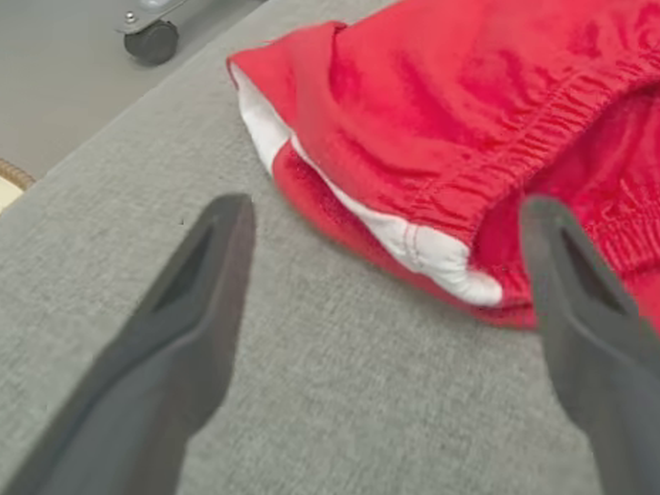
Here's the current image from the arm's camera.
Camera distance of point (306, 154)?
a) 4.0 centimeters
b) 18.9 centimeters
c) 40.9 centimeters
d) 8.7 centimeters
b)

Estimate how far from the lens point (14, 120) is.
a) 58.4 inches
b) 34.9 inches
b)

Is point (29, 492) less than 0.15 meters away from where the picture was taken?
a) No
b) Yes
b)

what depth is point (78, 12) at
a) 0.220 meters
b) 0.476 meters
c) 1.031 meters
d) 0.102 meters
c)

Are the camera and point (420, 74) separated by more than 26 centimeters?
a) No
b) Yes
a)

